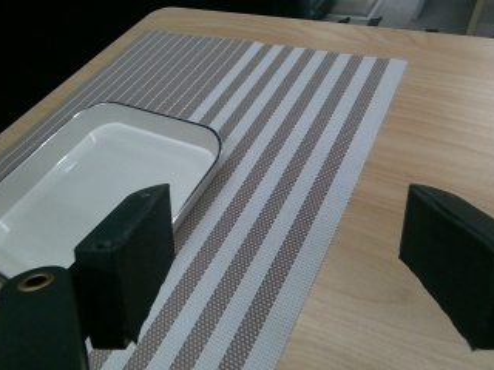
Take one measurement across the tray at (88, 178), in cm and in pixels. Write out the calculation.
True size ≈ 15.6 cm
Opposite edges: (4, 276), (178, 118)
Size in pixels = √((178 - 4)² + (276 - 118)²) = 235 px
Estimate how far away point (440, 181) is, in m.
0.21
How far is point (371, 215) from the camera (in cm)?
20.2
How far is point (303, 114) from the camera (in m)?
0.26
